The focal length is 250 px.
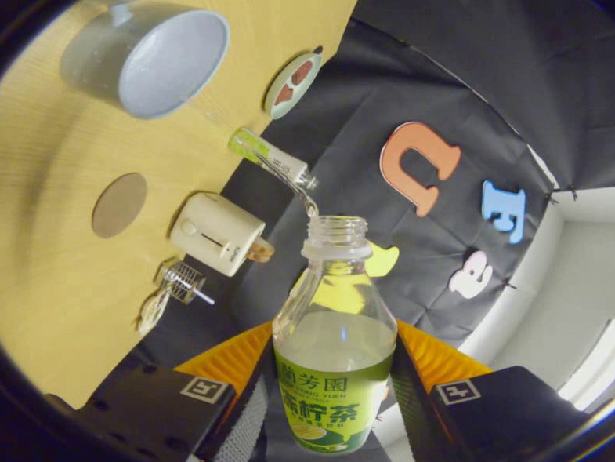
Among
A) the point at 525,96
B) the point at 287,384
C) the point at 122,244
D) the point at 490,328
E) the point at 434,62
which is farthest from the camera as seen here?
the point at 490,328

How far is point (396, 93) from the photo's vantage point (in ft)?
2.208

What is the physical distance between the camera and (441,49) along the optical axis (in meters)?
0.538

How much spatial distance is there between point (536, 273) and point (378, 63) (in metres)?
1.380

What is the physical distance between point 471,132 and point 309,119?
1.979ft

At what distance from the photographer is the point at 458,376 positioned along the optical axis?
0.237ft

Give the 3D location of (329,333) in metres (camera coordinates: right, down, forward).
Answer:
(0.008, 0.052, 0.102)

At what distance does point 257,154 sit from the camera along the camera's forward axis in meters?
0.494

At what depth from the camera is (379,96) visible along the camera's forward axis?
0.673 metres

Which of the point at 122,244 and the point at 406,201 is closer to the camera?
the point at 122,244

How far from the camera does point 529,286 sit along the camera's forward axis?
918mm

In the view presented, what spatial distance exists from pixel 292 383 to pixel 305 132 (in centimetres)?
71.4

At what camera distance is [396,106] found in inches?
27.03

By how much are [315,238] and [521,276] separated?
1.348m

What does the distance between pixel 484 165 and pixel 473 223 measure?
0.897 feet

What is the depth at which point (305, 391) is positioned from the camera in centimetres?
9.9

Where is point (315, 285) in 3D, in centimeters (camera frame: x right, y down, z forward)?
(0.3, 2.8, 11.3)

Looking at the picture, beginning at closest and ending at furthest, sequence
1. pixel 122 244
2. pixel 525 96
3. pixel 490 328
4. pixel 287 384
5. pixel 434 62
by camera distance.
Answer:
pixel 287 384, pixel 122 244, pixel 525 96, pixel 434 62, pixel 490 328

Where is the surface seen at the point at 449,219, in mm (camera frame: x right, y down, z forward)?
(512, -45, 814)

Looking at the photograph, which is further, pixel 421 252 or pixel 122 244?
pixel 421 252

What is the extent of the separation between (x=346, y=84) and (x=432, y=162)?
41.5 centimetres

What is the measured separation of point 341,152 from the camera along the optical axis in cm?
71.4
